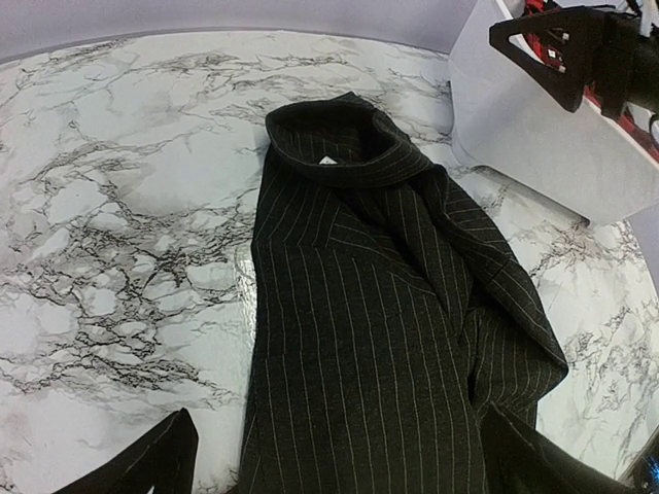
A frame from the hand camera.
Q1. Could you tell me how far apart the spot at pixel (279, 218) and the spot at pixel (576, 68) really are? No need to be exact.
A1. 242 mm

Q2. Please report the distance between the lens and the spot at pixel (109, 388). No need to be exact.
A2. 199 mm

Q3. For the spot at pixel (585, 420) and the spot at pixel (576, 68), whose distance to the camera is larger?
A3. The spot at pixel (585, 420)

